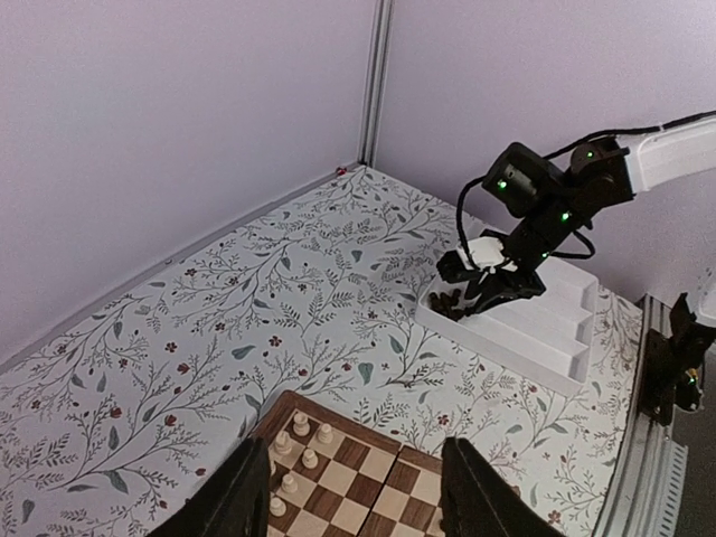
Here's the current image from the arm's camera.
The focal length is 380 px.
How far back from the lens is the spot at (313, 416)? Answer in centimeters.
Roughly 38.9 cm

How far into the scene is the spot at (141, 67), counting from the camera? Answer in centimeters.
Roughly 40.6 cm

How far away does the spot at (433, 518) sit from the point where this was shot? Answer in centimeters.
Roughly 31.0 cm

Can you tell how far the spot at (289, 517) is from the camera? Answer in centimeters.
Roughly 30.2 cm

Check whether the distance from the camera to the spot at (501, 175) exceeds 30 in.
No

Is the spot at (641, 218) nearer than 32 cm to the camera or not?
No

